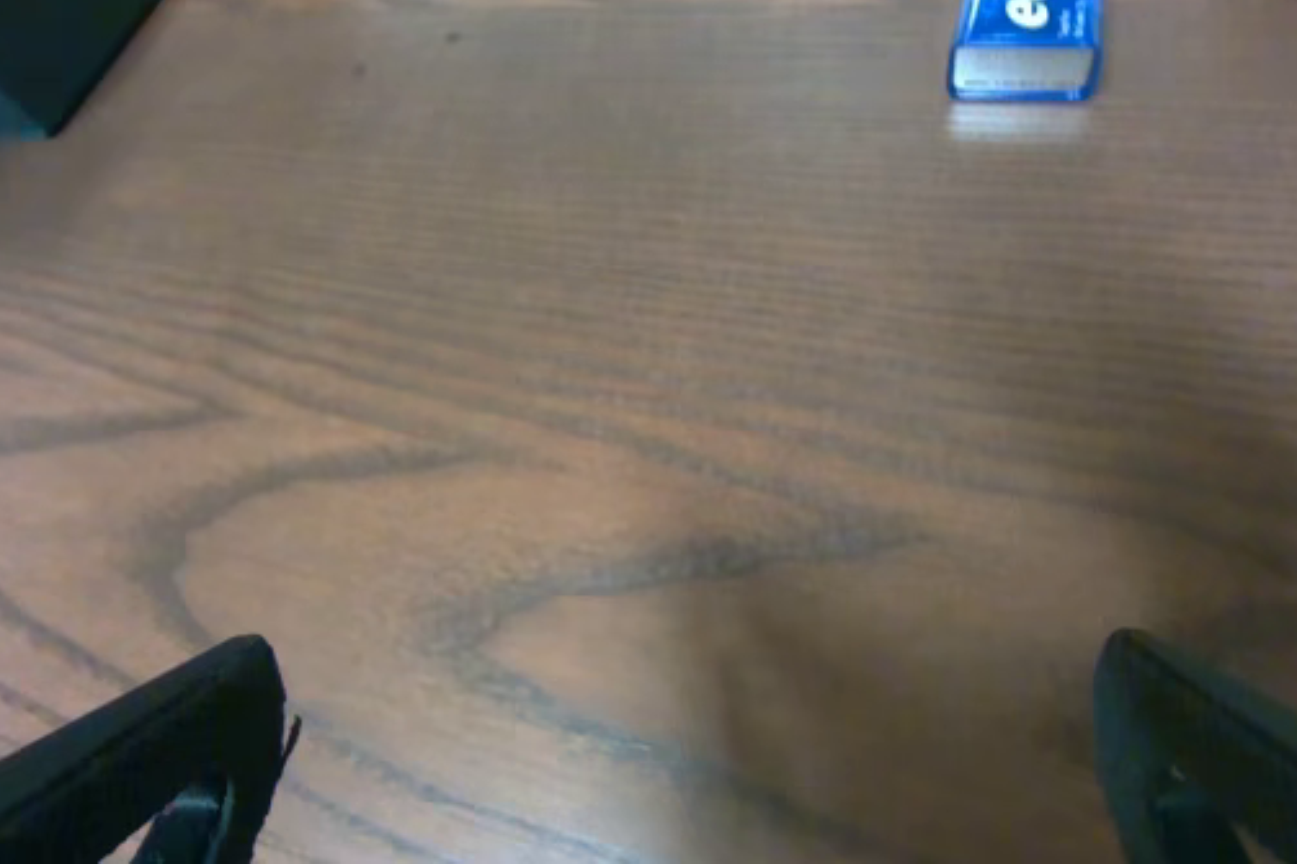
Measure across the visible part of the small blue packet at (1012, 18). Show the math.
Real span ≈ 3.6 cm
Endpoints: (960, 18), (1099, 18)
Span in pixels = 1099 - 960 = 139 px
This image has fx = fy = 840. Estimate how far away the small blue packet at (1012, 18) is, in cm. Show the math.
Depth = focal length * real span / span in pixels = 840 * 3.6 / 139 = 21.8 cm
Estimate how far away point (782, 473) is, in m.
0.20
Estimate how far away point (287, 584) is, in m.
0.21
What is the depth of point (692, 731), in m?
0.17
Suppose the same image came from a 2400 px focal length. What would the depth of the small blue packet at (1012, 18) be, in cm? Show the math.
Depth = focal length * real span / span in pixels = 2400 * 3.6 / 139 = 62.2 cm
